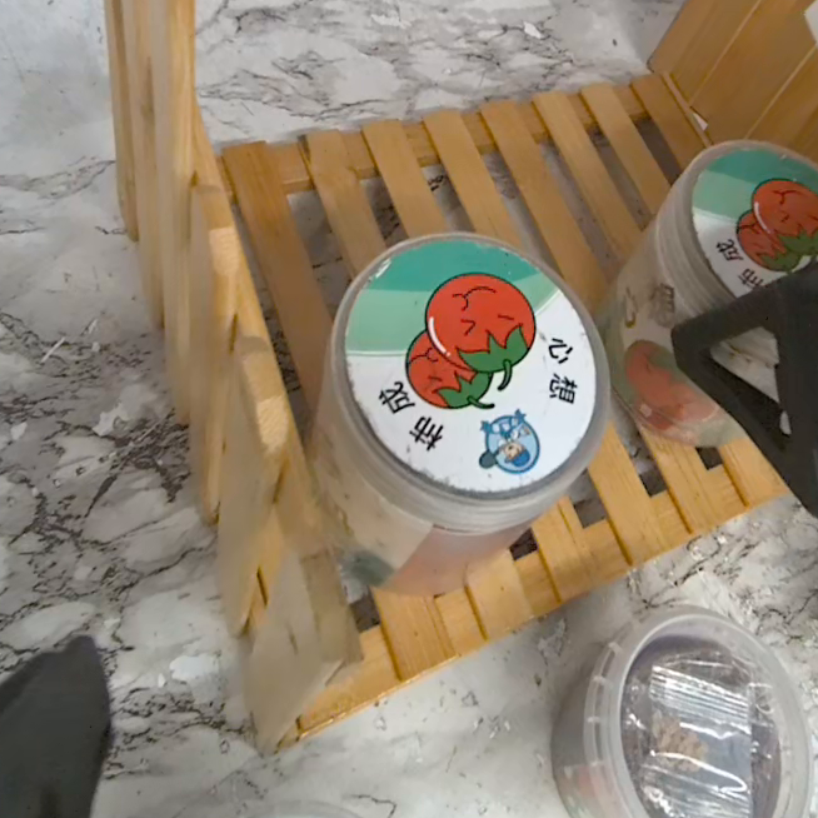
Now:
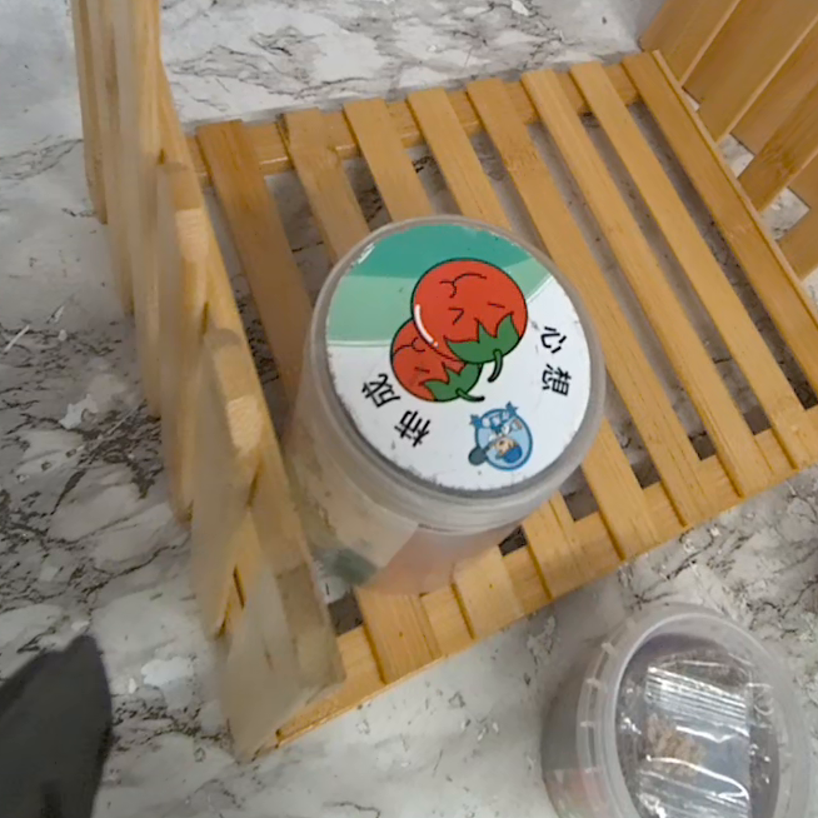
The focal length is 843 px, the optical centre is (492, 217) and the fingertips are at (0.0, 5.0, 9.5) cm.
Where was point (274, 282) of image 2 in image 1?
[295, 296]
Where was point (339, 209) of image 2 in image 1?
[358, 226]
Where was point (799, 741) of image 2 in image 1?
[803, 743]
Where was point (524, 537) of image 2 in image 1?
[534, 541]
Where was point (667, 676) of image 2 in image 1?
[671, 674]
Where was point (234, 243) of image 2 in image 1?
[258, 258]
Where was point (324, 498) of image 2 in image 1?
[343, 501]
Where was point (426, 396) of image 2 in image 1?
[440, 402]
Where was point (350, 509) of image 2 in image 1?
[368, 511]
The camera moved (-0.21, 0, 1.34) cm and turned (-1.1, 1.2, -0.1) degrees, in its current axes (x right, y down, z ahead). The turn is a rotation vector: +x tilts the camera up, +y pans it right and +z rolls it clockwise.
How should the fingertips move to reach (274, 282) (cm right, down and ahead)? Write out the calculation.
In image 1: (295, 296)
Lens distortion: small
With the camera's turn undone = (295, 296) rotated by (1.1, -1.2, 0.1) degrees = (276, 280)
Shift in x = 276 - 274 = 2 px, too small to triangulate
Estimated depth ≈ 32.2 cm
Right of the camera ≈ -8.3 cm
Down from the camera ≈ 2.3 cm
From the fingertips = (right, down, depth) - fingertips = (-8.3, 2.3, 32.2) - (0.0, 5.0, 9.5) = (-8.3, -2.7, 22.7) cm
Would the fingertips close on that exact spot? no
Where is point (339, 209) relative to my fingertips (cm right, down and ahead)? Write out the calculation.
In image 1: (358, 226)
Lens distortion: small
With the camera's turn undone = (358, 226) rotated by (1.1, -1.2, 0.1) degrees = (340, 210)
Shift in x = 340 - 339 = 1 px, too small to triangulate
Estimated depth ≈ 34.6 cm
Right of the camera = (x - centre x) · depth / focal length = (339 - 492) · 34.6 / 843 = -6.3 cm
Down from the camera = (y - centre y) · depth / focal length = (209 - 217) · 34.6 / 843 = -0.3 cm
From the fingertips = (right, down, depth) - fingertips = (-6.3, -0.3, 34.6) - (0.0, 5.0, 9.5) = (-6.3, -5.3, 25.1) cm
Would the fingertips close on that exact spot? no
